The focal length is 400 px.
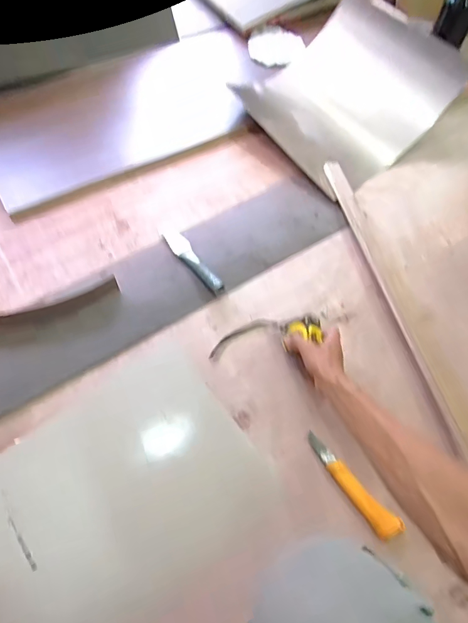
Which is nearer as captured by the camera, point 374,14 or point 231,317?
point 231,317

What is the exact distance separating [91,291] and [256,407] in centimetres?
36.8

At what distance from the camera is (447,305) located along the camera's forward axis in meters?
0.786

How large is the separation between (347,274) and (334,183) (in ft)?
0.768

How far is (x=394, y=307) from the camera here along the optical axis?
2.489ft

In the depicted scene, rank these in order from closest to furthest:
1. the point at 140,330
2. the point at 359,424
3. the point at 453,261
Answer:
the point at 359,424, the point at 140,330, the point at 453,261

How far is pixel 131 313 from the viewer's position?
754mm

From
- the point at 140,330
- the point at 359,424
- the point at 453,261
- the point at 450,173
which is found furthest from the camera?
the point at 450,173

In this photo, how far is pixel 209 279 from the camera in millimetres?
760

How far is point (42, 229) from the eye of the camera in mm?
854

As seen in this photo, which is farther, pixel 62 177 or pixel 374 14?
pixel 374 14

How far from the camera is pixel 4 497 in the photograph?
0.603m

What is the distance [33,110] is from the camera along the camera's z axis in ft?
3.565

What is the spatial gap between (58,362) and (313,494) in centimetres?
48.2

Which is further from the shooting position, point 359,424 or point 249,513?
point 249,513

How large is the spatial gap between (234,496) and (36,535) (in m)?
0.296

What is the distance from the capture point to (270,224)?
2.891ft

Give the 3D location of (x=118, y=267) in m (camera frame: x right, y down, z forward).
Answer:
(-0.229, -0.086, 0.796)

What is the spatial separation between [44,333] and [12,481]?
24.3cm

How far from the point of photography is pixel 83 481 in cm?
62.5

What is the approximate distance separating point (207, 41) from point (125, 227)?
719 mm

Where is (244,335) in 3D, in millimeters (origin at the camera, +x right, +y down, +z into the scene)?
(20, 44, 749)

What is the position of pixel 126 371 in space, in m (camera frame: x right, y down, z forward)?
(-0.190, 0.106, 0.709)
